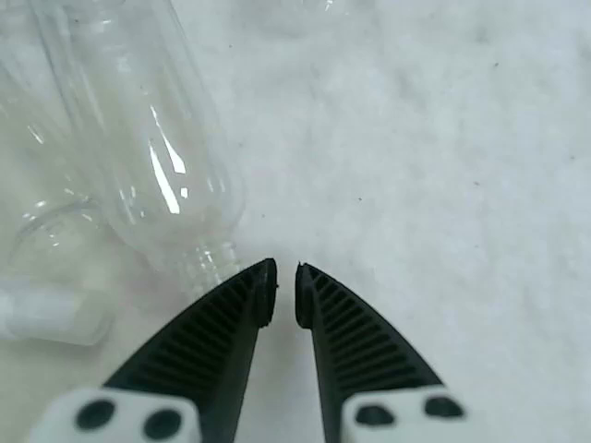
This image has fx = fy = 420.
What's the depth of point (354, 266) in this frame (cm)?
~17.1 cm
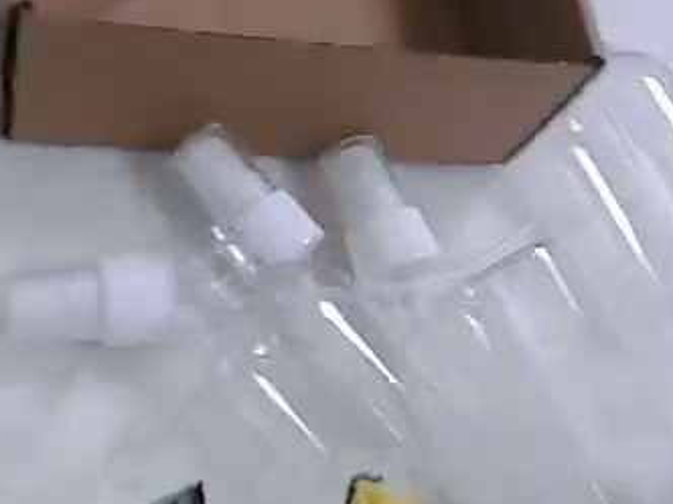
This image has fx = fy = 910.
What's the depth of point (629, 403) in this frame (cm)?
~28.6 cm
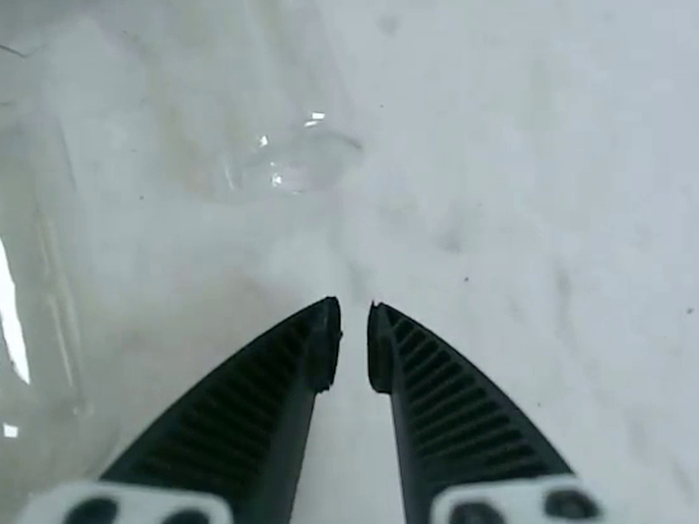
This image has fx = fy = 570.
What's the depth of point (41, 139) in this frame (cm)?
~17.4 cm
